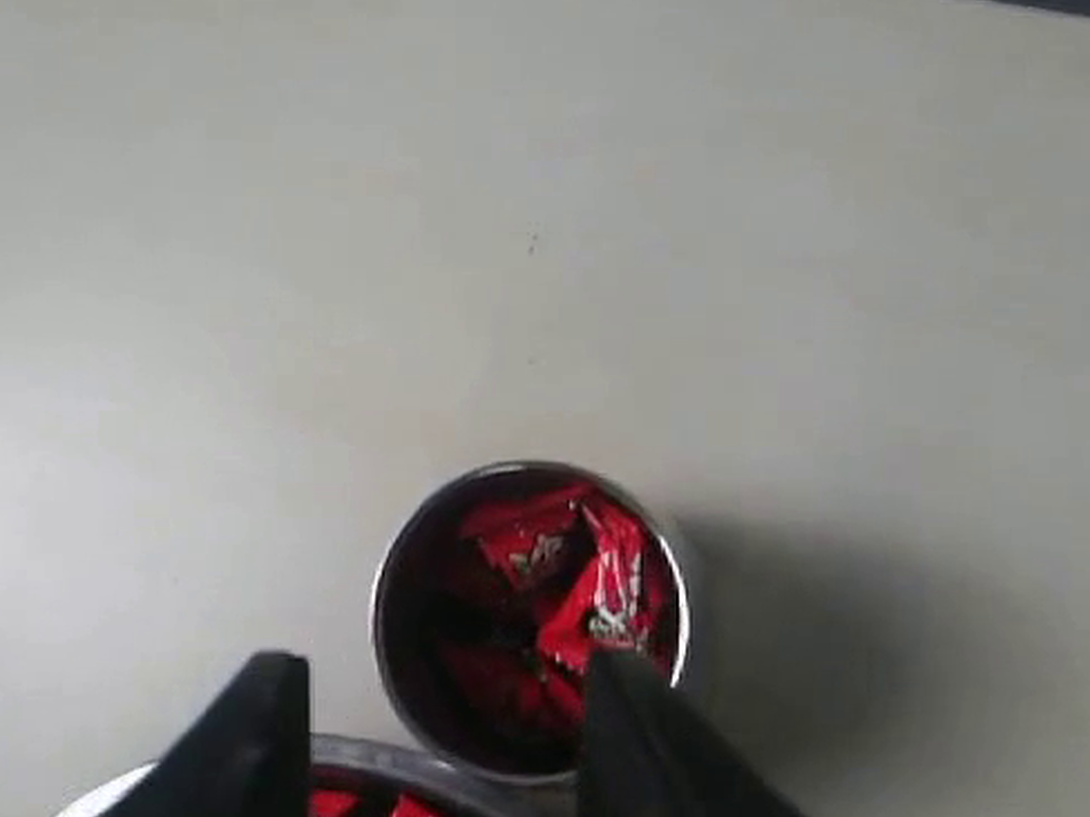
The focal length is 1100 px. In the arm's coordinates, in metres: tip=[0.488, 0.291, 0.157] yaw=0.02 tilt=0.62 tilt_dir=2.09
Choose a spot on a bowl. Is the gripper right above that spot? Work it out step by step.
Bowl: at (427, 704)
Spot straight below the gripper: (655, 677)
Gap right in the picture ≈ -0.040 m
Gap up in the picture ≈ -0.004 m
Picture right, in the arm's axes = (cos(yaw), sin(yaw)) = (cos(0.02), sin(0.02)) = (1.000, 0.020)
Picture up, in the arm's axes = (-sin(yaw), cos(yaw)) = (-0.020, 1.000)
Move = gap right × picture right + gap up × picture up = -0.040 × (1.000, 0.020) + (-0.004) × (-0.020, 1.000) = (-0.040, -0.005) m
Target = tip + move = (0.488, 0.291) + (-0.040, -0.005) = (0.448, 0.286) m
Distance to move = √((-0.040)² + (-0.005)²) = 0.040 m
Lined up (within 0.02 m)? 0.040 ≥ 0.02, so no
